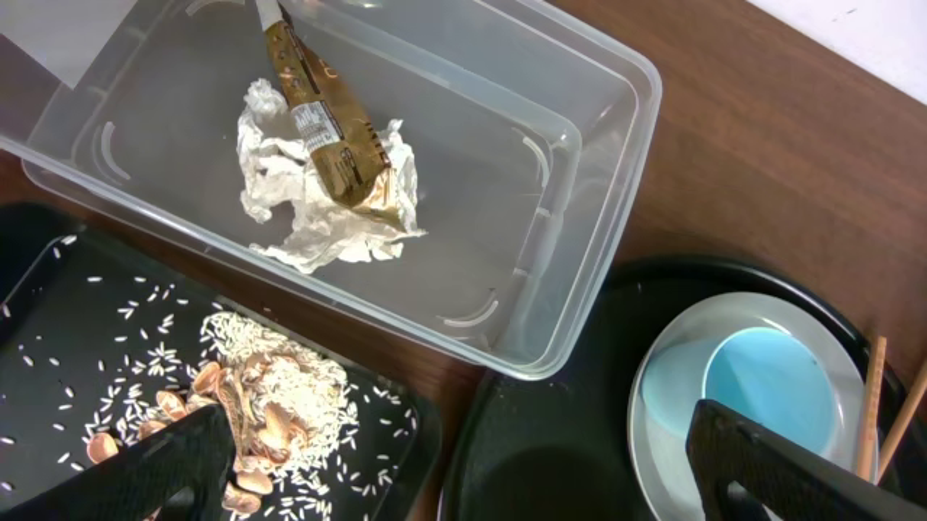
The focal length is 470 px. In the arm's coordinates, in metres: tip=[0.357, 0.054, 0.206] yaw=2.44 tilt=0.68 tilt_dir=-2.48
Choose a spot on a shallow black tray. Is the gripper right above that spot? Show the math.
Shallow black tray: at (542, 468)
Going straight down, the gripper lands at: (406, 381)
Gap right in the image ~ 0.090 m
Gap up in the image ~ -0.055 m
Image right, in the arm's axes = (cos(yaw), sin(yaw)) = (cos(2.44), sin(2.44)) = (-0.764, 0.645)
Image up, in the arm's axes = (-sin(yaw), cos(yaw)) = (-0.645, -0.764)
Move = gap right * image right + gap up * image up = 0.090 * (-0.764, 0.645) + (-0.055) * (-0.645, -0.764) = (-0.033, 0.100) m
Goal = tip + move = (0.357, 0.054) + (-0.033, 0.100) = (0.324, 0.154) m
Length of the move = sqrt((-0.033)**2 + 0.100**2) = 0.105 m
Lined up (within 0.02 m)? 0.105 >= 0.02, so no
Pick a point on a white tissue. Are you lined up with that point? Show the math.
White tissue: at (336, 233)
Going straight down, the gripper lands at: (406, 381)
Gap right in the image ~ -0.045 m
Gap up in the image ~ 0.083 m
Image right, in the arm's axes = (cos(yaw), sin(yaw)) = (cos(2.44), sin(2.44)) = (-0.764, 0.645)
Image up, in the arm's axes = (-sin(yaw), cos(yaw)) = (-0.645, -0.764)
Move = gap right * image right + gap up * image up = -0.045 * (-0.764, 0.645) + 0.083 * (-0.645, -0.764) = (-0.019, -0.092) m
Goal = tip + move = (0.357, 0.054) + (-0.019, -0.092) = (0.338, -0.038) m
Length of the move = sqrt((-0.019)**2 + (-0.092)**2) = 0.094 m
Lined up (within 0.02 m)? 0.094 >= 0.02, so no
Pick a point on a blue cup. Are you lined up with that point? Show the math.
Blue cup: at (755, 369)
Going straight down, the gripper lands at: (406, 381)
Gap right in the image ~ 0.206 m
Gap up in the image ~ 0.009 m
Image right, in the arm's axes = (cos(yaw), sin(yaw)) = (cos(2.44), sin(2.44)) = (-0.764, 0.645)
Image up, in the arm's axes = (-sin(yaw), cos(yaw)) = (-0.645, -0.764)
Move = gap right * image right + gap up * image up = 0.206 * (-0.764, 0.645) + 0.009 * (-0.645, -0.764) = (-0.163, 0.126) m
Goal = tip + move = (0.357, 0.054) + (-0.163, 0.126) = (0.194, 0.180) m
Length of the move = sqrt((-0.163)**2 + 0.126**2) = 0.206 m
Lined up (within 0.02 m)? 0.206 >= 0.02, so no
